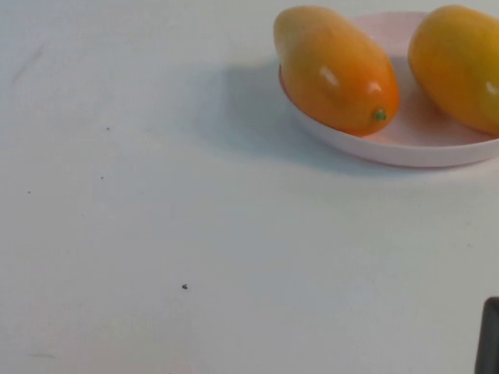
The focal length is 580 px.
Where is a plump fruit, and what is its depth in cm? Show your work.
Pixel: (337, 74)
Opposite edges: (301, 109), (362, 32)
Size in the image = √((362 − 301)² + (109 − 32)²) = 98 px
True size ≈ 6.1 cm
Depth = focal length × true size ÷ size in the image = 580 × 6.1 ÷ 98 = 36.1 cm
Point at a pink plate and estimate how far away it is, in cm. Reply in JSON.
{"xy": [420, 138], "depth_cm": 36.9}
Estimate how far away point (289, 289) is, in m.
0.281
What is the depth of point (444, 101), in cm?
36.4
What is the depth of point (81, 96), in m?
0.417
